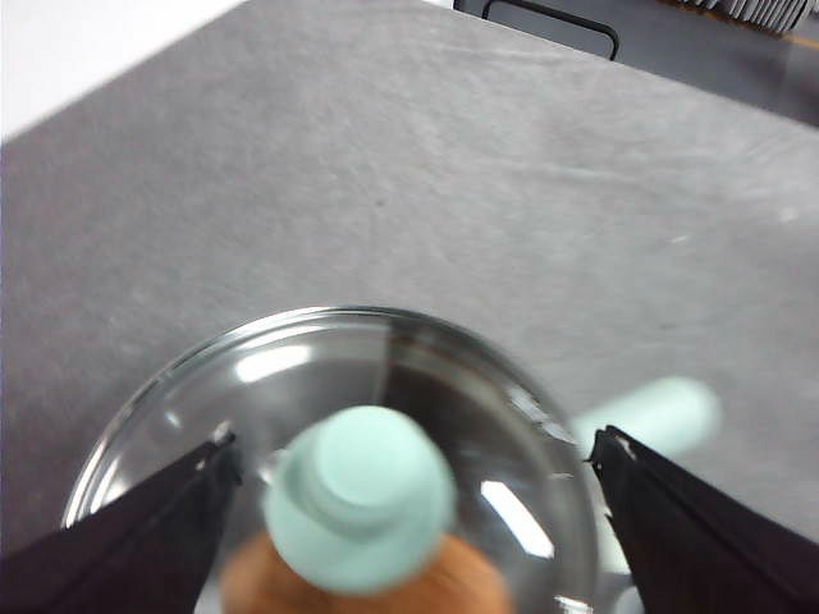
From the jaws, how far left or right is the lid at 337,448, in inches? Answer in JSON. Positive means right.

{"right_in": -0.8}

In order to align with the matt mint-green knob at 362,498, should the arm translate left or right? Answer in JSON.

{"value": "left"}

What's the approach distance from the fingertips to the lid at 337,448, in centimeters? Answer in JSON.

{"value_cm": 1.4}

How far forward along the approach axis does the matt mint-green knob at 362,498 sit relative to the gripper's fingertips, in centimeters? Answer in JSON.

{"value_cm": 0.7}

